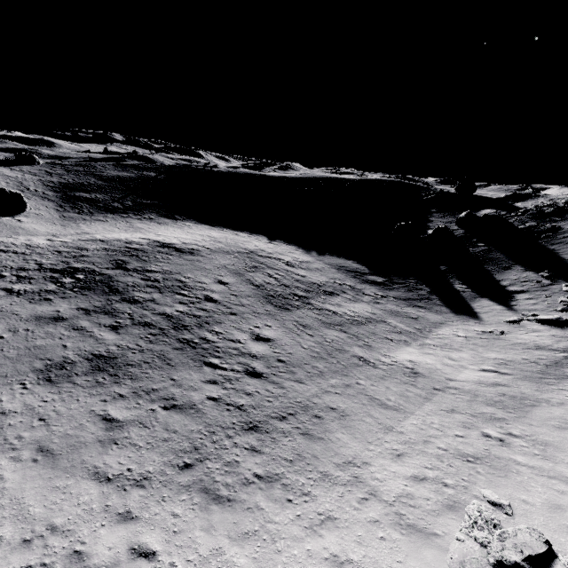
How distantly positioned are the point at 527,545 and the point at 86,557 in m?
11.4

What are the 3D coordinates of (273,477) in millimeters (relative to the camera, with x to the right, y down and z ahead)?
(-345, 6556, 9602)

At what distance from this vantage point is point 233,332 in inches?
689

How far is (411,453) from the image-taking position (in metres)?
10.9

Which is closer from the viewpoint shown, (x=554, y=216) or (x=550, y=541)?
(x=550, y=541)

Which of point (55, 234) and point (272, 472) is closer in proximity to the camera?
point (272, 472)

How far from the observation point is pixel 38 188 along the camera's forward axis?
1620 inches

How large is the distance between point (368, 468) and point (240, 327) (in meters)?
10.5

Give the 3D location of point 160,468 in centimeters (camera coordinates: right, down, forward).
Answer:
(-412, 613, 945)

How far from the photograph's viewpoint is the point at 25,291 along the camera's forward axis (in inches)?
722

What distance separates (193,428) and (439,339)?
17112mm

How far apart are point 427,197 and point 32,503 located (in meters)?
58.7

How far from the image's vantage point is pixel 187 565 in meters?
7.12

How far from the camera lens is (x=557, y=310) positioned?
20.5m

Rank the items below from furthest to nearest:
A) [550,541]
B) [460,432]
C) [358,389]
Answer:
[358,389] → [460,432] → [550,541]

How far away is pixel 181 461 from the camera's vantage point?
977 centimetres

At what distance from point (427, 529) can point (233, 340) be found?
38.6 ft

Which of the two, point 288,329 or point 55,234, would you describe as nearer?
point 288,329

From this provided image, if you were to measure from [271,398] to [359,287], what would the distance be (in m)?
17.1

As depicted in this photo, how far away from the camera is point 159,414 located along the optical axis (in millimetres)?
11422

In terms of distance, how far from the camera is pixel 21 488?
8297 millimetres

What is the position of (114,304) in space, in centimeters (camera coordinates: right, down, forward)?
(-1092, 135, 1834)

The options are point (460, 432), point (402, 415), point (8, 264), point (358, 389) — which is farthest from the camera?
point (8, 264)
